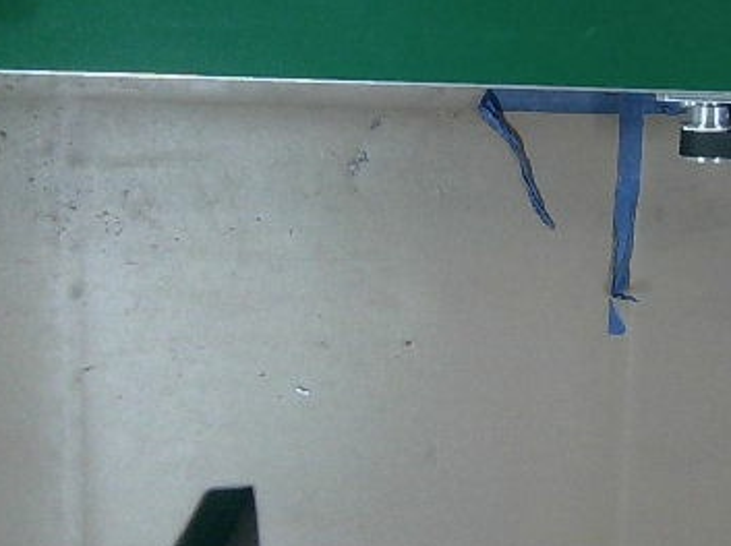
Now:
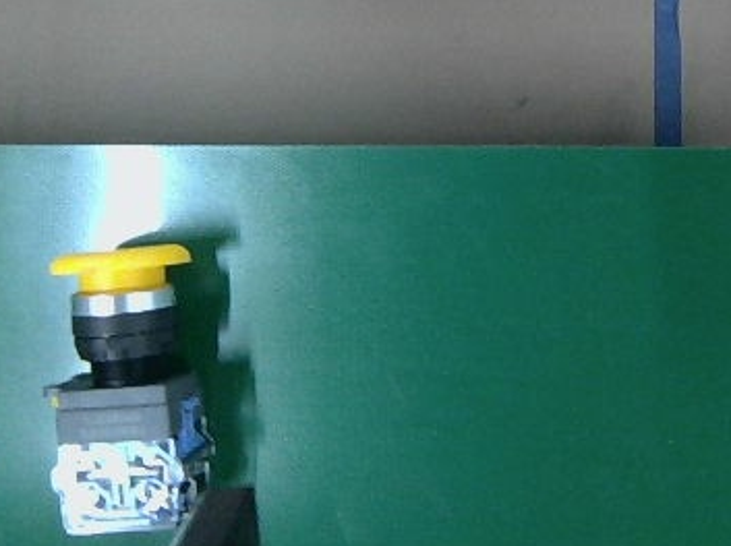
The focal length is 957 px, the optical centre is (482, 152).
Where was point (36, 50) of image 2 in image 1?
out of view
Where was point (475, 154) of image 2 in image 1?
out of view
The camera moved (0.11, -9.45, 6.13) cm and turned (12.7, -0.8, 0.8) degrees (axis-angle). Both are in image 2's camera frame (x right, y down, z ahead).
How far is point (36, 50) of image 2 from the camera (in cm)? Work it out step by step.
Same point in image 1: out of view, so can't triangulate
Depth by eye ≈ 38.5 cm
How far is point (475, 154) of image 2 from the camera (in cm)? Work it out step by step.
Same point in image 1: out of view, so can't triangulate
Depth by eye ≈ 29.7 cm
